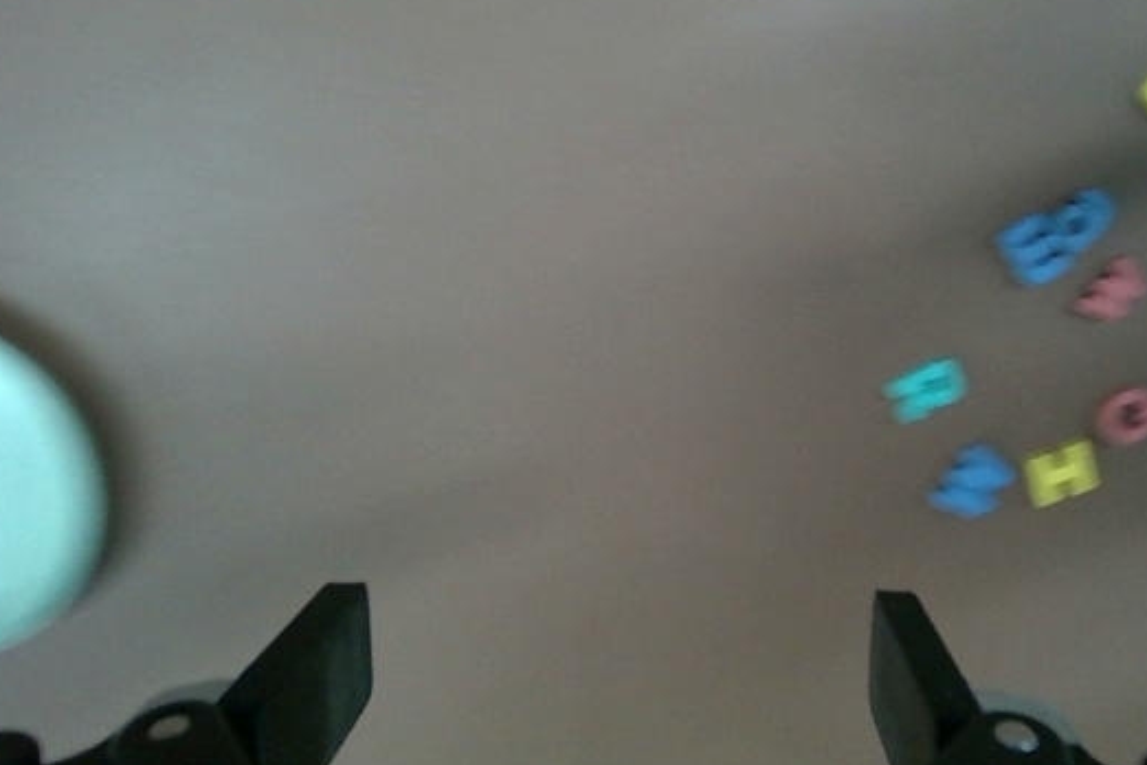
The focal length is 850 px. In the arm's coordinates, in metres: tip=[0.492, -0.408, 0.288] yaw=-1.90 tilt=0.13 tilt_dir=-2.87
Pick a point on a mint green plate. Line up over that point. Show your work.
Mint green plate: at (38, 500)
Going straight down, the gripper lands at: (617, 321)
Gap right in the image ≈ -0.311 m
Gap up in the image ≈ -0.084 m
Image right, in the arm's axes = (cos(yaw), sin(yaw)) = (cos(-1.90), sin(-1.90)) = (-0.323, -0.946)
Image up, in the arm's axes = (-sin(yaw), cos(yaw)) = (0.946, -0.323)
Move = gap right × image right + gap up × image up = -0.311 × (-0.323, -0.946) + (-0.084) × (0.946, -0.323) = (0.021, 0.321) m
New position = tip + move = (0.492, -0.408) + (0.021, 0.321) = (0.513, -0.087) m
Length of the move = √(0.021² + 0.321²) = 0.322 m
Lined up before moving (within 0.02 m)? 0.322 ≥ 0.02, so no
